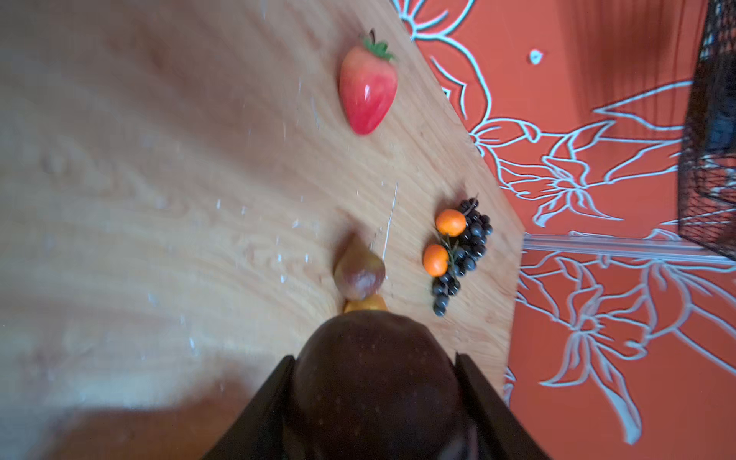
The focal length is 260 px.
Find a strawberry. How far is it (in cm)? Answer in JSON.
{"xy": [369, 82], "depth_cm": 24.5}
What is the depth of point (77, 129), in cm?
14.4
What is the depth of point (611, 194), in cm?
52.8
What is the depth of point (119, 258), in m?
0.157
